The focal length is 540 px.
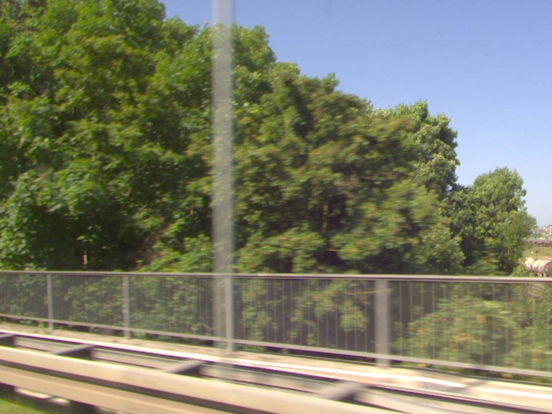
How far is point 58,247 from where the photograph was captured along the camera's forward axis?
1361cm

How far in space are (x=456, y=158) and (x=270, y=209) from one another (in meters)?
38.0

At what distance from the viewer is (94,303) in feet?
31.7

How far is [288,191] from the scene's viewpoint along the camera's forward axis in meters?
10.1

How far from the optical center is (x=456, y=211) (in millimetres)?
43764

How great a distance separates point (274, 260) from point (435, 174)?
3559 centimetres

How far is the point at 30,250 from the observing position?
527 inches

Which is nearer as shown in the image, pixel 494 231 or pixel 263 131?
pixel 263 131

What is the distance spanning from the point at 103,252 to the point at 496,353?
1056 cm

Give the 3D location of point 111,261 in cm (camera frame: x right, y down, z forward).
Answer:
(-461, 154, 1680)

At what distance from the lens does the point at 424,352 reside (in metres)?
9.00

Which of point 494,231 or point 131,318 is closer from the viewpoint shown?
point 131,318

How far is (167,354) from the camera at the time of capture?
7586 mm

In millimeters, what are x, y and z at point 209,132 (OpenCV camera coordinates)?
(-1690, -1898, 15317)

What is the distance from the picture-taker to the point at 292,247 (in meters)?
10.4

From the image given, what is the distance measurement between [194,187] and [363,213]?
4104 mm

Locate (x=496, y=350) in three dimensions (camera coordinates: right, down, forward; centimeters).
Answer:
(386, 242, 896)

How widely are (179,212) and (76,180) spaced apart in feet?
7.08

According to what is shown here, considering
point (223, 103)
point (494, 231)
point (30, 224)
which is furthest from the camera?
point (494, 231)

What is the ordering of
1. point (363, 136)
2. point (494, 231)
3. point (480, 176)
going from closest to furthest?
point (363, 136) → point (494, 231) → point (480, 176)

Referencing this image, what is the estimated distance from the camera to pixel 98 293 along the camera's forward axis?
9490 mm

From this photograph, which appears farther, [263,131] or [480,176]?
[480,176]

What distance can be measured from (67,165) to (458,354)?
9.03 meters
